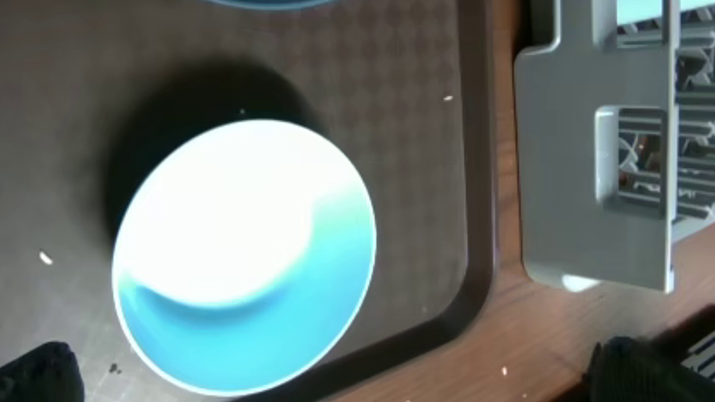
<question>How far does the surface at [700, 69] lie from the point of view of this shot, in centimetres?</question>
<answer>45.4</answer>
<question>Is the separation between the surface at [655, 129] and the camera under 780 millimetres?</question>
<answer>yes</answer>
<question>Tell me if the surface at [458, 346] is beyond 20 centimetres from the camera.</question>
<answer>yes</answer>
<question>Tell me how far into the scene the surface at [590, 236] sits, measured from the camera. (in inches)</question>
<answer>14.1</answer>
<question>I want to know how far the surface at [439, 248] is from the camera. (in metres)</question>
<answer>0.359</answer>
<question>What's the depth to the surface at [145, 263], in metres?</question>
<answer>0.254</answer>
